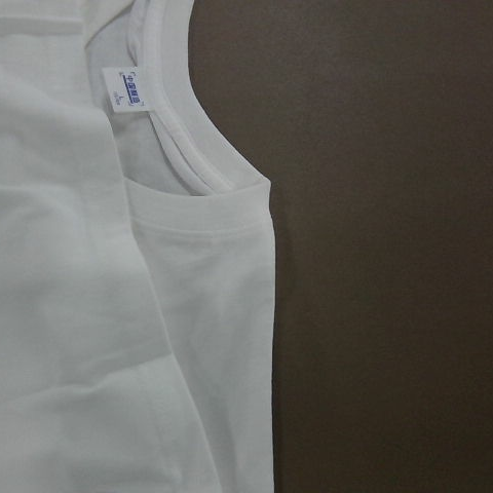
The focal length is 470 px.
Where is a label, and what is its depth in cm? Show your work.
Pixel: (123, 81)
Edge pixels: (109, 92), (143, 85)
Size in the image = √((143 − 109)² + (92 − 85)²) = 35 px
True size ≈ 2.1 cm
Distance from the camera = focal length × true size / size in the image = 470 × 2.1 / 35 = 28.2 cm
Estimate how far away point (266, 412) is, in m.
0.241
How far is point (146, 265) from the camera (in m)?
0.236
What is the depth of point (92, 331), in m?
0.231
